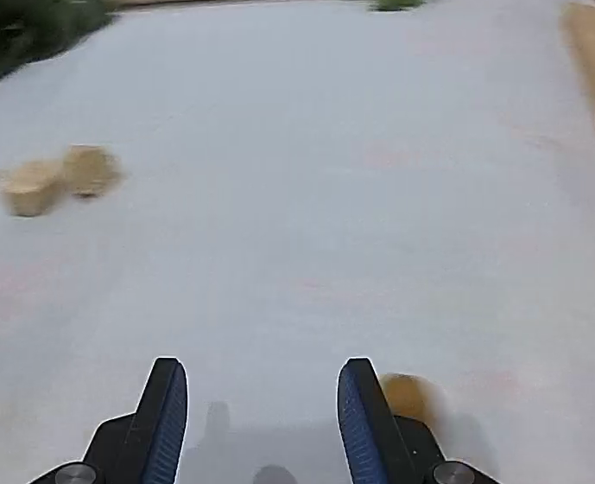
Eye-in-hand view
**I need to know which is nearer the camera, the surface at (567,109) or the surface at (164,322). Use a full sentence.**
In the comparison between the surface at (567,109) and the surface at (164,322), the closer to the camera is the surface at (164,322).

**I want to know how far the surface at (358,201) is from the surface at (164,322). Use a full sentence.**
As the crow flies, the surface at (358,201) to the surface at (164,322) is 10cm.

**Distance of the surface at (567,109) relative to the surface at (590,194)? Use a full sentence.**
Between the surface at (590,194) and the surface at (567,109), the distance is 7cm.

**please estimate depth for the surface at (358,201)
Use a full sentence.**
Judging by eye, the surface at (358,201) is 24cm from the camera.

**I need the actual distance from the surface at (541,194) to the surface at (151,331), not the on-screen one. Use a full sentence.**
The distance of the surface at (541,194) from the surface at (151,331) is about 18cm.

